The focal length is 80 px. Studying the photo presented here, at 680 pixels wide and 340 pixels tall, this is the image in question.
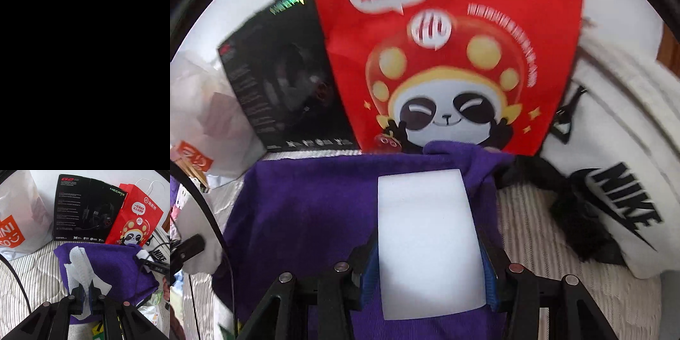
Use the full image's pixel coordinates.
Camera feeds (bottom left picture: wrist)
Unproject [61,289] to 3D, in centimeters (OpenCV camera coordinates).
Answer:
(-5.8, 8.3, 17.8)

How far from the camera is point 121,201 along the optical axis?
0.642ft

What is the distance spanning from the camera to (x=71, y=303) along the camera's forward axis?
2.59 inches

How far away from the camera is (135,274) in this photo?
25.3cm

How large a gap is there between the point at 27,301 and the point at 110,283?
0.228 m

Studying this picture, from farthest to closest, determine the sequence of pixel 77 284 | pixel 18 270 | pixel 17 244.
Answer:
pixel 18 270
pixel 17 244
pixel 77 284

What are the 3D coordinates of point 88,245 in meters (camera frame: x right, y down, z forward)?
(0.010, -0.030, 0.250)

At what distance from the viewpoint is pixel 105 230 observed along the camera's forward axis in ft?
0.929

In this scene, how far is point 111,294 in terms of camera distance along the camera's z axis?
0.614ft

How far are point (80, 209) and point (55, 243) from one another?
0.149 metres

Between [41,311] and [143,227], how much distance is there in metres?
0.400

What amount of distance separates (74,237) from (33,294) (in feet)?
0.744

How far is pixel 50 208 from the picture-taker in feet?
0.662

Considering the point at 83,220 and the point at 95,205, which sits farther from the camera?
the point at 83,220

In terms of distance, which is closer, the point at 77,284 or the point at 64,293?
the point at 77,284

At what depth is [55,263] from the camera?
22.3 centimetres

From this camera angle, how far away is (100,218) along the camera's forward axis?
24.4 centimetres
